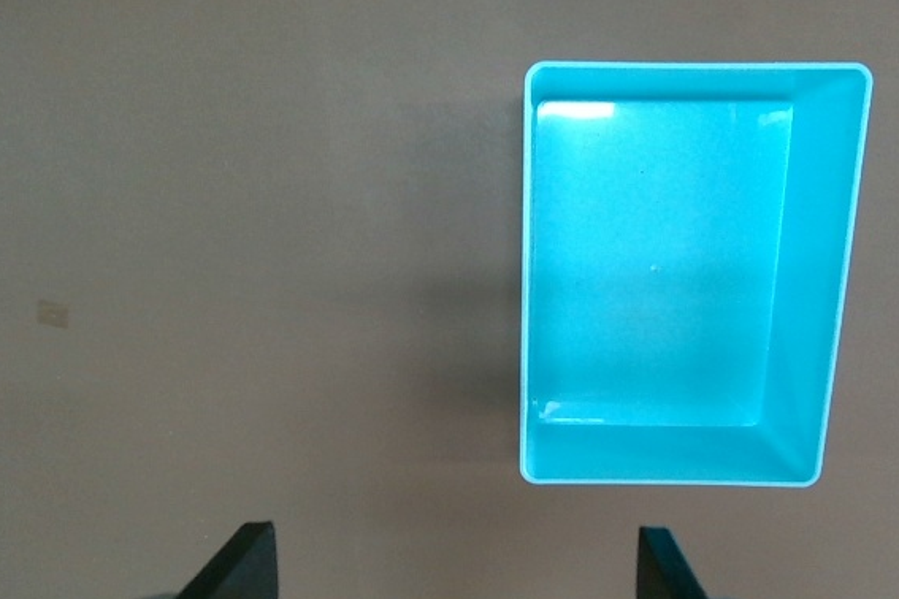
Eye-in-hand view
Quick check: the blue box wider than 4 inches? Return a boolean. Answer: True
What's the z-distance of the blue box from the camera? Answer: ~21.0 inches.
